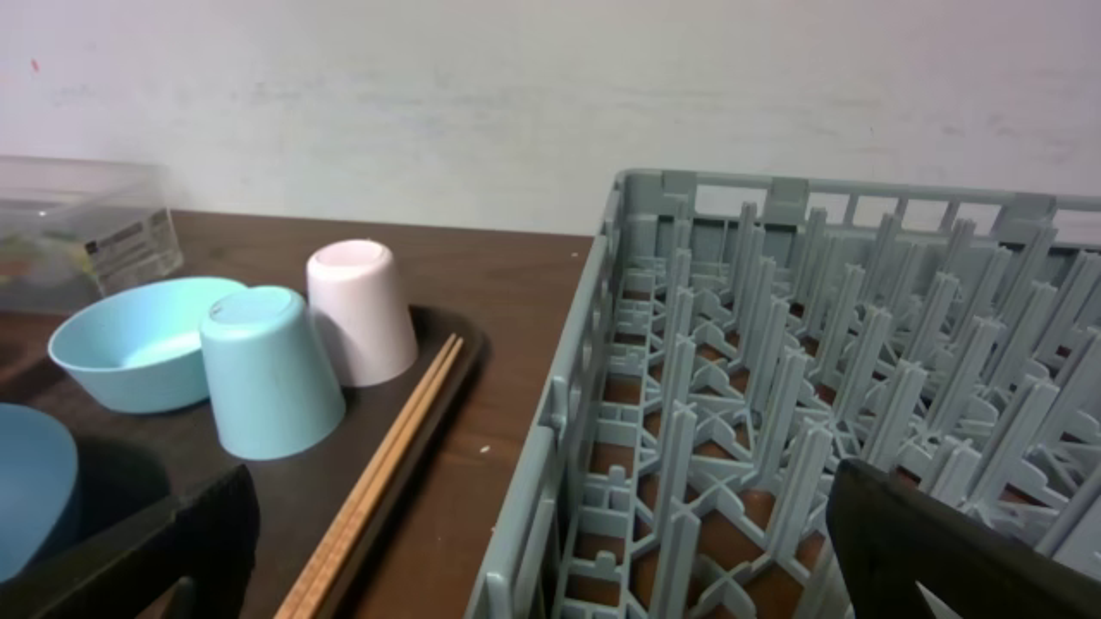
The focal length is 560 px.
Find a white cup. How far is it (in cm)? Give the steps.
Location: (356, 298)
Edges: (340, 243), (380, 382)
Apparent size = sqrt((380 - 340)^2 + (382 - 243)^2) = 145 px
Physical size: about 9.9 cm
Depth = focal length * physical size / apparent size = 560 * 9.9 / 145 = 38.2 cm
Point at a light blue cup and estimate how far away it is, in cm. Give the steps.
Location: (277, 401)
Edges: (239, 293), (293, 453)
Apparent size = sqrt((293 - 239)^2 + (453 - 293)^2) = 169 px
Physical size: about 9.8 cm
Depth = focal length * physical size / apparent size = 560 * 9.8 / 169 = 32.5 cm
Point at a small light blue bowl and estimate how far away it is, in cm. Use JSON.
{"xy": [124, 346], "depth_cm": 40.4}
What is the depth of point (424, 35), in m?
0.551
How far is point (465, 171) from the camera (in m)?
0.610
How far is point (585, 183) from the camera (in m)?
0.594
